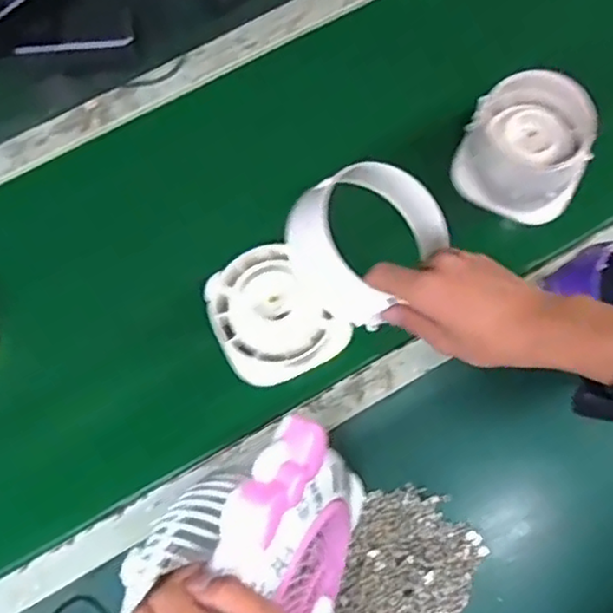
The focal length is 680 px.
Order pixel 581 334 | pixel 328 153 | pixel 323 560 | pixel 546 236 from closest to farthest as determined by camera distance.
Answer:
pixel 581 334 < pixel 323 560 < pixel 546 236 < pixel 328 153

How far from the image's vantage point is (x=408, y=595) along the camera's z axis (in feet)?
2.074

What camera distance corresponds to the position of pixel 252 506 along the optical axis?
1.425ft

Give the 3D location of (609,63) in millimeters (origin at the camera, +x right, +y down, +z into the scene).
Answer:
(393, -313, 852)

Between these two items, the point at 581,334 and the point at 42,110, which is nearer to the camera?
the point at 581,334

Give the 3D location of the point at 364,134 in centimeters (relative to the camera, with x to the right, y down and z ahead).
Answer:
(10.0, -28.2, 112.6)

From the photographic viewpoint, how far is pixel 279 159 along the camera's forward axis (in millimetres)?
1180

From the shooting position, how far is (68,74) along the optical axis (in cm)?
84.1

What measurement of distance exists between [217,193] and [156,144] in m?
0.123

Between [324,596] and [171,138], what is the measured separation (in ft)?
2.732

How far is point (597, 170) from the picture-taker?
939mm

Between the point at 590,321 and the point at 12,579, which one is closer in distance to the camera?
the point at 590,321

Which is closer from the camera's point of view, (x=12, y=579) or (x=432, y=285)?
(x=432, y=285)

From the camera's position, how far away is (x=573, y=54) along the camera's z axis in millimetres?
879

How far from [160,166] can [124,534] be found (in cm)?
65.7

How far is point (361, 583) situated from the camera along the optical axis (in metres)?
0.648

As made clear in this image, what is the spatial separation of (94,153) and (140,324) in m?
0.283

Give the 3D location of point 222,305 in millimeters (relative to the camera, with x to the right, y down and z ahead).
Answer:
(-85, 0, 727)

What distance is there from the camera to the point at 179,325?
1203 mm

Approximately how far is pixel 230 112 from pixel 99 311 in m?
0.390

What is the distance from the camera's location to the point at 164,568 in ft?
1.612

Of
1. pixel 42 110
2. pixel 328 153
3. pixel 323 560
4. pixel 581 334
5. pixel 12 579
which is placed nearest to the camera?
pixel 581 334

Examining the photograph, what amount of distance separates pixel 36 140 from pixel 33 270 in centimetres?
32.4
